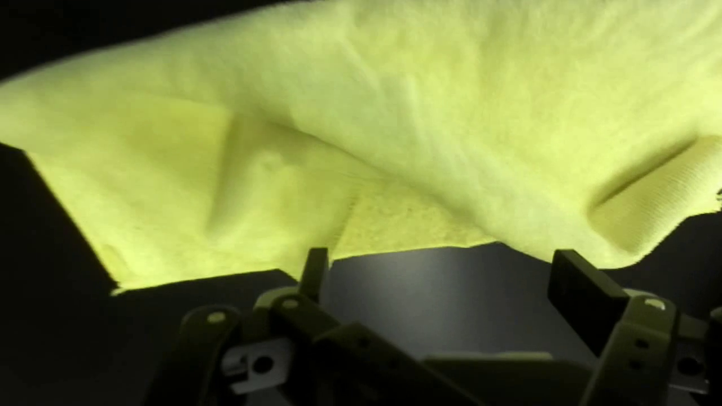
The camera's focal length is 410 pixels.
The towel at pixel (395,107) closer than 0.3 metres to the lens? Return a boolean.
Answer:
true
Which is the closer of the two, pixel (20,295) or pixel (240,385)?
Answer:
pixel (240,385)
Estimate the camera's range to pixel (566,77). Use metres.
Answer:
0.201
Looking at this photo, what's the depth of pixel (533,277)? Use metres.
Answer:
0.288
What is the depth value of pixel (413,135)? Use metres.
Answer:
0.203
What distance separates pixel (663,131) from the camera? Use metres.
Answer:
0.218
Please give distance of the towel at pixel (395,107) from pixel (413,135). Use metres.
Answer:
0.017
Checking: how far is pixel (681,128) from my camera right now? Use metres.
Answer:
0.217
